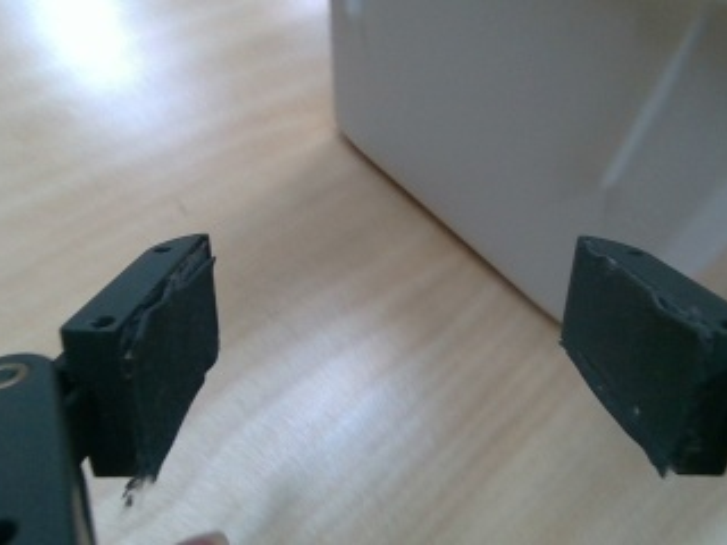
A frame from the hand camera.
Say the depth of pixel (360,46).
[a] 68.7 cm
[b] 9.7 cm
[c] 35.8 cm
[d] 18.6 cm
d
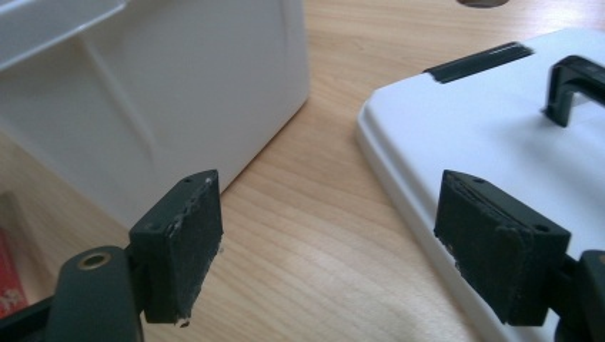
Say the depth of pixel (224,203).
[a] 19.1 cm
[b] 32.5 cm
a
